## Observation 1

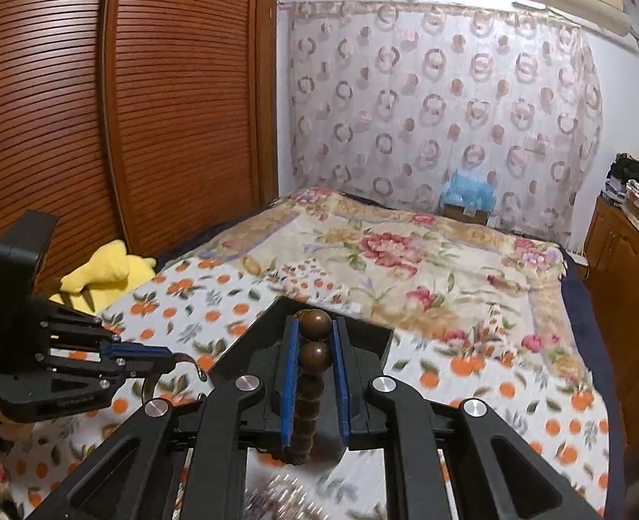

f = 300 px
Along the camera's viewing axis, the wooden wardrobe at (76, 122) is 58 centimeters out.
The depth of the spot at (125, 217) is 81 centimeters.
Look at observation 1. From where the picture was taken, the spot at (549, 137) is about 135 centimeters away.
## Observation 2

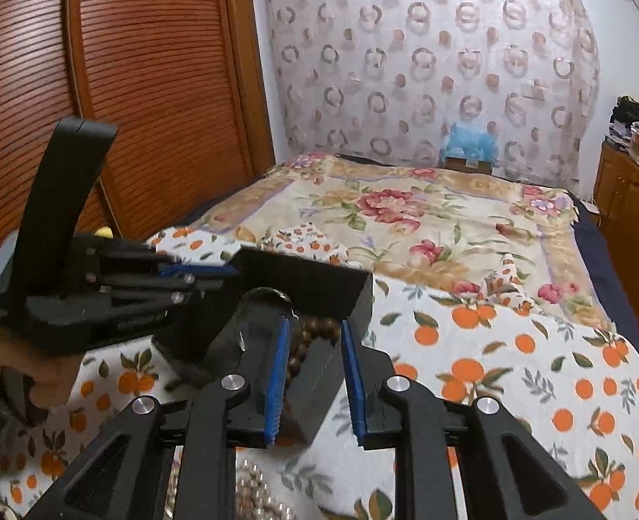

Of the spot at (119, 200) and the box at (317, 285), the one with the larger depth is the spot at (119, 200).
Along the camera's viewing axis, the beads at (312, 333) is 25 centimeters out.
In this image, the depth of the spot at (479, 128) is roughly 159 centimeters.
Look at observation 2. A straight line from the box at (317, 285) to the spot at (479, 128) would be 191 centimeters long.
